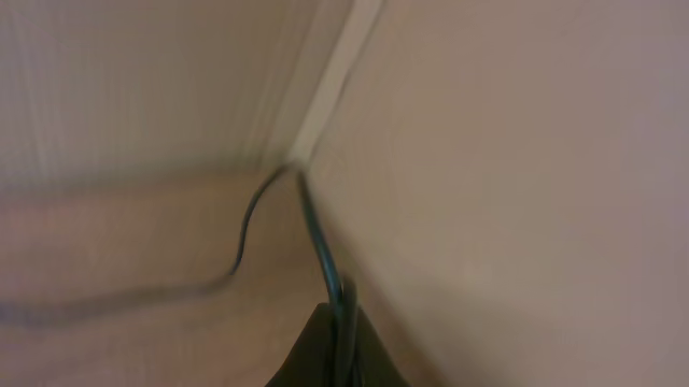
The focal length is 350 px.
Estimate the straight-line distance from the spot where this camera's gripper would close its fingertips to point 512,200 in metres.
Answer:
0.184

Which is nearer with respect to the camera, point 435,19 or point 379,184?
point 435,19

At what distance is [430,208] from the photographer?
0.932 feet

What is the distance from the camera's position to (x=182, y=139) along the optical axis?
30.7cm

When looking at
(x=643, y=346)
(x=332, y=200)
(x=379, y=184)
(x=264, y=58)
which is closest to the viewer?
(x=643, y=346)

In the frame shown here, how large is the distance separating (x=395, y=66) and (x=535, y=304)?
8.12 inches

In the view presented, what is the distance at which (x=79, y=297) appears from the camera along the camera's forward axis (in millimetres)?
223

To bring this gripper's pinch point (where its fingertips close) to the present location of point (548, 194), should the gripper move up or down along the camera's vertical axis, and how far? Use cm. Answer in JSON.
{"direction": "up", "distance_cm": 3.4}

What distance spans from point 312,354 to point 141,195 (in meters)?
0.283

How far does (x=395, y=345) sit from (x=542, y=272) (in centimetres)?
13.6

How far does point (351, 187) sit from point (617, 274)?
216 millimetres

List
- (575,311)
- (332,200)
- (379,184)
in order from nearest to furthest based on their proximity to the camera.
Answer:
1. (575,311)
2. (379,184)
3. (332,200)

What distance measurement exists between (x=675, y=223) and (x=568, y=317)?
0.080 m

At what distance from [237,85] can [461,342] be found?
0.924ft

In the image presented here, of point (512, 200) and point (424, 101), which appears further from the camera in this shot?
point (424, 101)

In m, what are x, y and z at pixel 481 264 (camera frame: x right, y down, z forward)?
(0.104, 0.054, 0.258)

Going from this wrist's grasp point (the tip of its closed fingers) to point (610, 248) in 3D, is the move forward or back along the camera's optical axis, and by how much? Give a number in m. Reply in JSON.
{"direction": "forward", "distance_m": 0.103}

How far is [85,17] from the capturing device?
203mm

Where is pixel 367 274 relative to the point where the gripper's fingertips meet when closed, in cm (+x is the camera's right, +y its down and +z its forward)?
(2.6, 4.5, 24.5)

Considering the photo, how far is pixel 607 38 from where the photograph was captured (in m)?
0.188

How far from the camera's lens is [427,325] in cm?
30.3

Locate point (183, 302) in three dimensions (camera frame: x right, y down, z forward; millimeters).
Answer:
(-113, 79, 249)

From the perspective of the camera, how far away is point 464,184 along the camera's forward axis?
10.22 inches

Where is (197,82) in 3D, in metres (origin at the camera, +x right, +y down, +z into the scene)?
(-0.113, -0.087, 0.274)

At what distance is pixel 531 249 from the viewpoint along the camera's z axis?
0.230 m

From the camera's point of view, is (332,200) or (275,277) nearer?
(275,277)

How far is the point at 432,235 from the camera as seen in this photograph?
287 mm
